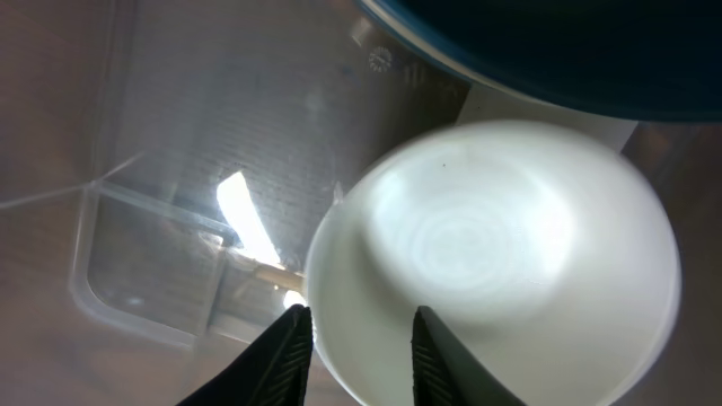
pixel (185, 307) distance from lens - 19.5 cm
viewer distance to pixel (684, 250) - 17.4 cm
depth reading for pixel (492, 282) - 15.9 cm
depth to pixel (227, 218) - 17.6 cm
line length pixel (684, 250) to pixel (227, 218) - 22.0 cm
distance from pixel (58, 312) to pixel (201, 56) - 16.6 cm
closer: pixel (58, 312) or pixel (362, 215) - Pixel (362, 215)
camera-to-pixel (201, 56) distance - 15.1 cm
